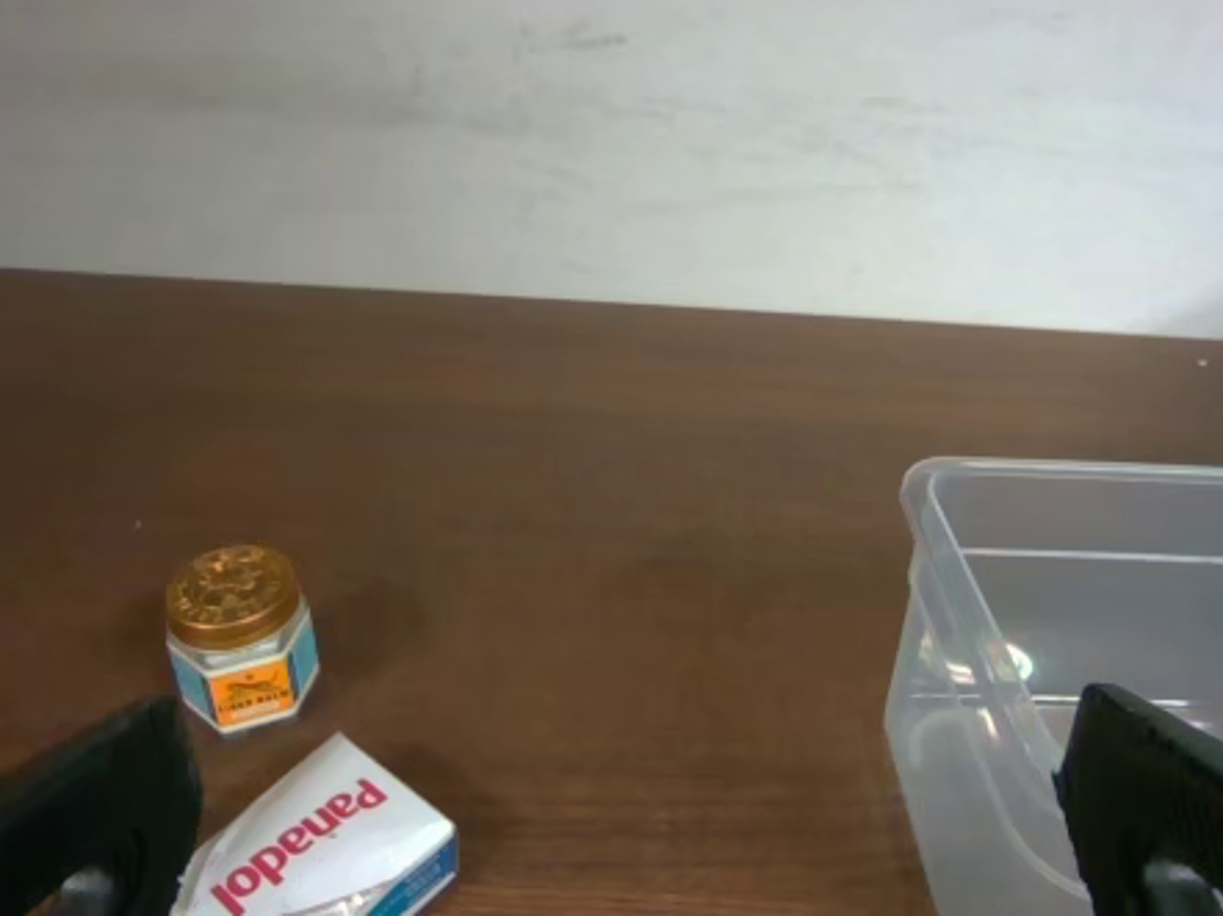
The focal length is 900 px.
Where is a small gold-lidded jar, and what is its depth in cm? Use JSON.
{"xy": [242, 643], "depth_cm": 27.2}
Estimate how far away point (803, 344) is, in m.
0.59
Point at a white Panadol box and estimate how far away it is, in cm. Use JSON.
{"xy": [316, 837], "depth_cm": 22.8}
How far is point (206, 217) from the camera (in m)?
0.61
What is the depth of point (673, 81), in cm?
56.2
